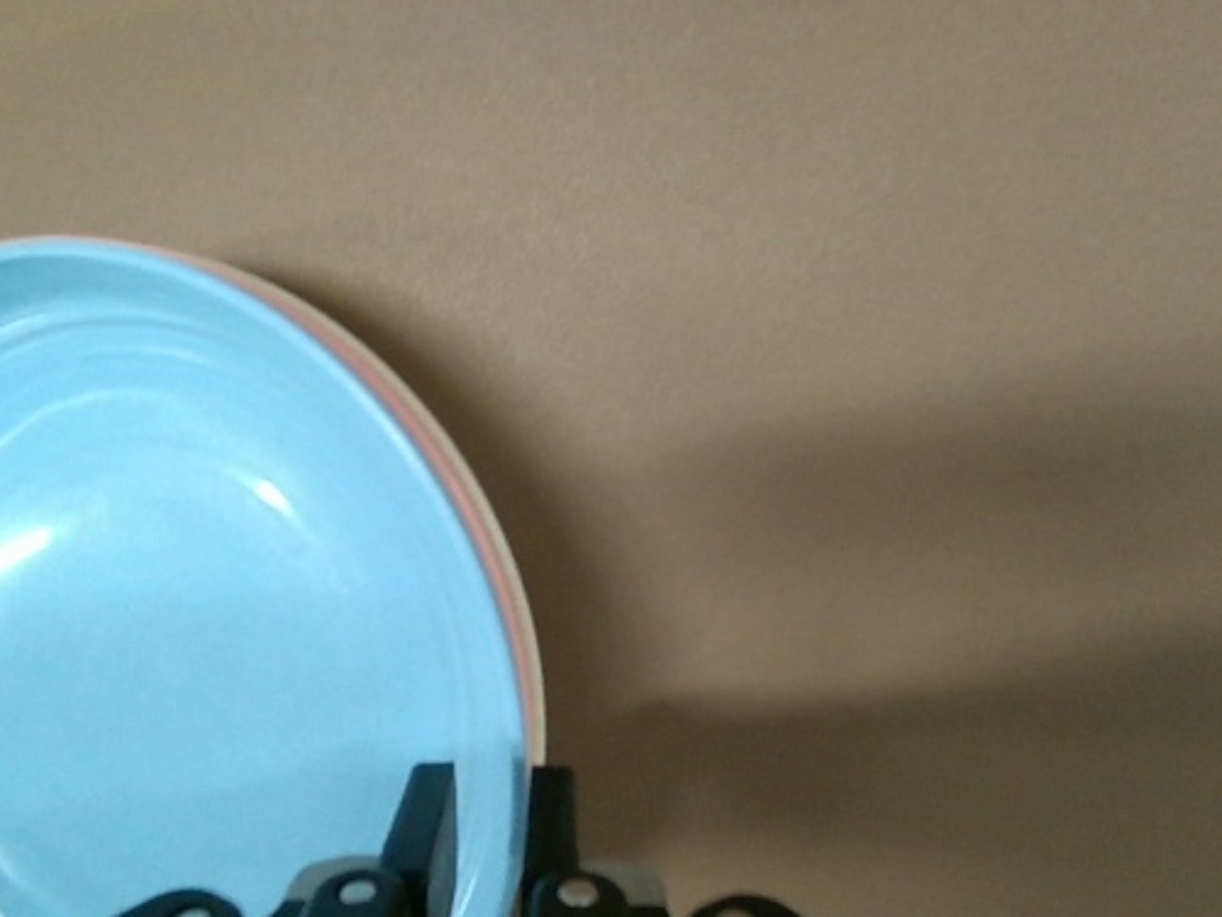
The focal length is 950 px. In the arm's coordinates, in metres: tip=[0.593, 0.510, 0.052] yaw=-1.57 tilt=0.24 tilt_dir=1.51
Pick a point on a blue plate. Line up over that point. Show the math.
Blue plate: at (142, 581)
Where the gripper would land: (565, 718)
Gap right in the image ≈ -0.098 m
Gap up in the image ≈ 0.031 m
Image right, in the arm's axes = (cos(yaw), sin(yaw)) = (cos(-1.57), sin(-1.57)) = (0.001, -1.000)
Image up, in the arm's axes = (-sin(yaw), cos(yaw)) = (1.000, 0.001)
Move = gap right × image right + gap up × image up = -0.098 × (0.001, -1.000) + 0.031 × (1.000, 0.001) = (0.031, 0.098) m
Target = tip + move = (0.593, 0.510) + (0.031, 0.098) = (0.624, 0.608) m
Distance to move = √(0.031² + 0.098²) = 0.103 m
Lined up already (within 0.02 m)? 0.103 ≥ 0.02, so no
